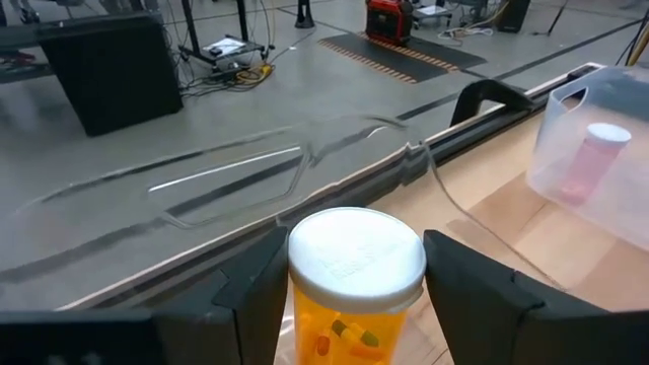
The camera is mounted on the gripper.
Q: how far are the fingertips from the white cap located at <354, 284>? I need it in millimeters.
roughly 22 millimeters
